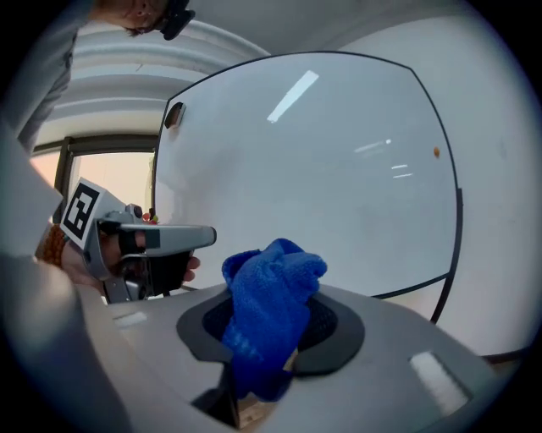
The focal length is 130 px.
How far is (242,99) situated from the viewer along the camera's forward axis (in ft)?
1.12

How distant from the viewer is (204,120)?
36.5cm

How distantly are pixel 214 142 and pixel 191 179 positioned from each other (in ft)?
0.47

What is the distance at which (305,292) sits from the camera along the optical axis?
74 millimetres

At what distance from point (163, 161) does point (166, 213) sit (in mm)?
217

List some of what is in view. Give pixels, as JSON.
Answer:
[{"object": "whiteboard", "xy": [323, 161]}, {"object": "blue cloth", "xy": [268, 296]}]

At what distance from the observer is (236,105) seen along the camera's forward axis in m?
0.34

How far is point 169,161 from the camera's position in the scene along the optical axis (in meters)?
0.40

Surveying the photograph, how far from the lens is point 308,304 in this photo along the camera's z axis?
0.244 feet

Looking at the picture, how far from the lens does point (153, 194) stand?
426 mm

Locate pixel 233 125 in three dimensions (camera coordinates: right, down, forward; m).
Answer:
(-0.125, -0.287, 0.348)

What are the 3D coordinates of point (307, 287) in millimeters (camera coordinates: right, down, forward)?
(23, 46, 74)

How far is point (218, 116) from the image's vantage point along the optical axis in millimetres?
357

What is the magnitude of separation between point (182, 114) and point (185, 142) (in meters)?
0.15
